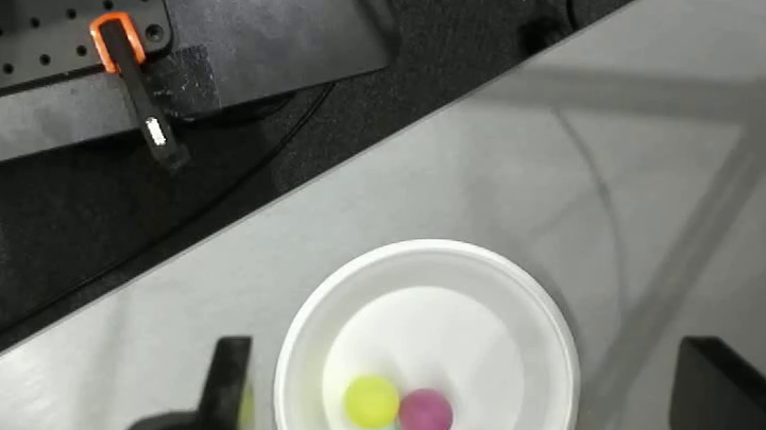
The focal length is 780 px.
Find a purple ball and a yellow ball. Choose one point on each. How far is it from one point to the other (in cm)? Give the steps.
Purple ball: at (426, 410), depth ~ 55.7 cm
Yellow ball: at (370, 396), depth ~ 55.4 cm
Offset in the image plane ~ 4.2 cm
Depth offset = 55.7 - 55.4 = 0.3 cm
Distance = sqrt(offset in the image plane**2 + depth offset**2) = sqrt(4.2**2 + 0.3**2) = 4.2 cm
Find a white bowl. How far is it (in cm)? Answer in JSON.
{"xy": [430, 314], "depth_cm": 58.0}
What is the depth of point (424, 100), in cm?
136.0
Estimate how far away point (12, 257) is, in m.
1.310
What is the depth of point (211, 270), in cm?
56.9
